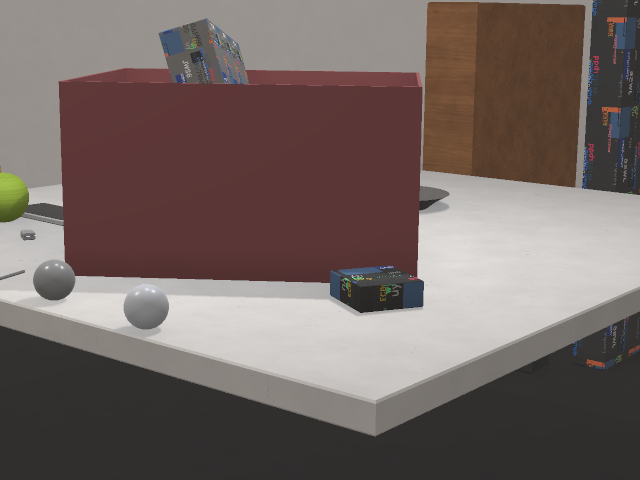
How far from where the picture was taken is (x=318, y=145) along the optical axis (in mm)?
1246

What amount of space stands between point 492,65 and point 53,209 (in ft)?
4.36

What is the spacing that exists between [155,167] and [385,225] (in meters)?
0.26

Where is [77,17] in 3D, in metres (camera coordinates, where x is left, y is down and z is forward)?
(0.902, -0.827, 4.226)

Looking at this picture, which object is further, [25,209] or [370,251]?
[25,209]

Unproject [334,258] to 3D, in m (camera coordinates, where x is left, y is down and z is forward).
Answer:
(-0.016, 0.021, 1.270)

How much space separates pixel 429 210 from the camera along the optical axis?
1.75m

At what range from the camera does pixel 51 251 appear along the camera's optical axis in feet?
4.67

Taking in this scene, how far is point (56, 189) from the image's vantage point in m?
1.91

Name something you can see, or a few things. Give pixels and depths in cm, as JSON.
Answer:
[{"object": "ball", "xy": [54, 280], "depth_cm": 116.3}]

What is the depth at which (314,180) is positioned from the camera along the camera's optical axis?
125.4 cm

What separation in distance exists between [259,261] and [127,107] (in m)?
0.22

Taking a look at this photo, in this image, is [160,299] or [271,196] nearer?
[160,299]

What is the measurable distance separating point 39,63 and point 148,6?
462 mm

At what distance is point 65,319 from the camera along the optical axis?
112.4 centimetres

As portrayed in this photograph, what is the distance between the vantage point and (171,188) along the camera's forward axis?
49.91 inches

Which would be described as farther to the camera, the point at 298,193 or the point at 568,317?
the point at 298,193

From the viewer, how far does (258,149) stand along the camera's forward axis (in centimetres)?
125.2
